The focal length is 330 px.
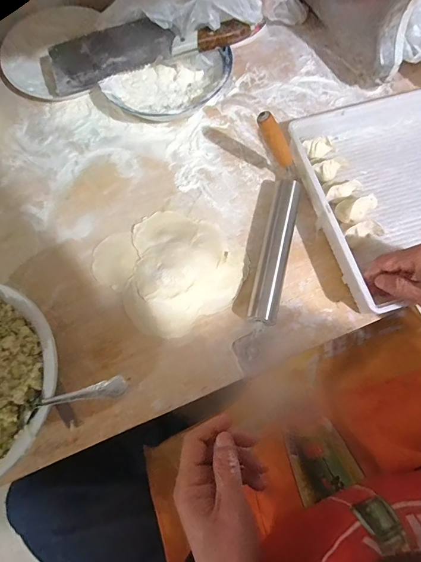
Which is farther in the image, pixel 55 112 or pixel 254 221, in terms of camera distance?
pixel 55 112

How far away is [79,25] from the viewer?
0.586 metres

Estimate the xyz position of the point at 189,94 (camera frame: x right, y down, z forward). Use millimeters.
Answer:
(-33, -295, 531)

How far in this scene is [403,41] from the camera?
1.617 feet

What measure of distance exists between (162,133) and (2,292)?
33.1 centimetres

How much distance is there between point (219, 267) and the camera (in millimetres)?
444

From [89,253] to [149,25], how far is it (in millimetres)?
363

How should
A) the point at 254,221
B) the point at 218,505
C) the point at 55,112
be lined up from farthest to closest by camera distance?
the point at 55,112 → the point at 254,221 → the point at 218,505

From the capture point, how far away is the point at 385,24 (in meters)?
0.461

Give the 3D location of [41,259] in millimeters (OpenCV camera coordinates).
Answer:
(-235, -29, 466)

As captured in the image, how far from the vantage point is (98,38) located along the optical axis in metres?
0.514

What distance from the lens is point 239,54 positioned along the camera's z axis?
591 mm

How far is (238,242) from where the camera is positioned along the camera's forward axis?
0.469 m

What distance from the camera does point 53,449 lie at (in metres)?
0.392

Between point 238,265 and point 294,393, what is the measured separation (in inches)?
9.98

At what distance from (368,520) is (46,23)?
839 millimetres

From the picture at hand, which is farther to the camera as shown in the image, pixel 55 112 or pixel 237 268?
pixel 55 112

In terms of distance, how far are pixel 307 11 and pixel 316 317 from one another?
21.77 inches

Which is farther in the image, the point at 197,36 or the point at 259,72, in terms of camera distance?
the point at 259,72

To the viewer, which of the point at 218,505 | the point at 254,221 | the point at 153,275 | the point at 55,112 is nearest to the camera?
the point at 218,505

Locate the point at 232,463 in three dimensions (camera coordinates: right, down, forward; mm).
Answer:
(19, 157, 288)

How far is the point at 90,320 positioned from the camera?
43.5 centimetres

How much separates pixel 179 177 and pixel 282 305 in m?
0.245
